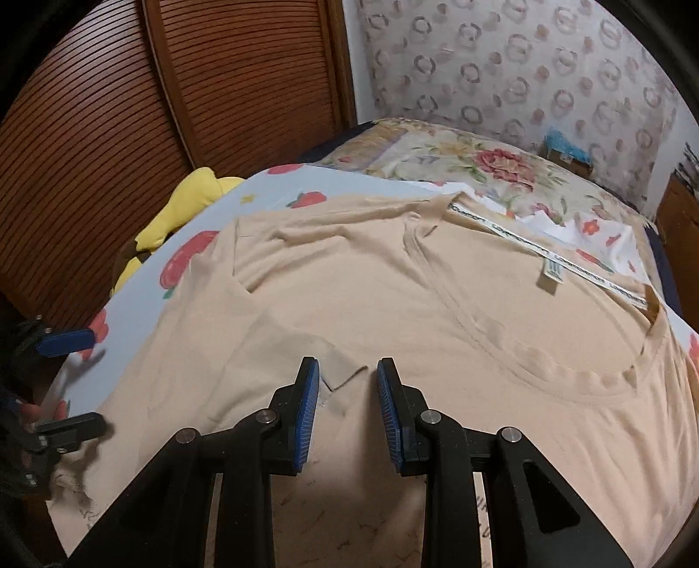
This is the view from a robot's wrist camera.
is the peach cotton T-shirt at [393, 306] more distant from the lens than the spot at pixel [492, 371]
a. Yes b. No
a
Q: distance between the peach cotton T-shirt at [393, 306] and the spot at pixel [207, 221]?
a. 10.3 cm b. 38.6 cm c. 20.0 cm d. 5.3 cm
c
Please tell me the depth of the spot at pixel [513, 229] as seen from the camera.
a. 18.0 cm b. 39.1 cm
a
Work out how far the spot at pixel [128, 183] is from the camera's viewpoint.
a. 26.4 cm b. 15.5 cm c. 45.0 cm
c
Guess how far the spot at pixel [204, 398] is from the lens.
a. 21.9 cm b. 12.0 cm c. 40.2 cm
b
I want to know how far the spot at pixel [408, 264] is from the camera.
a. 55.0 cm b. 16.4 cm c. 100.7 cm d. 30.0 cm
b
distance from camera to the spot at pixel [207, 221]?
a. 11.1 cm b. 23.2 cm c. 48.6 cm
b
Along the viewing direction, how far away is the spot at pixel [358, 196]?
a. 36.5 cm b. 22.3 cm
b
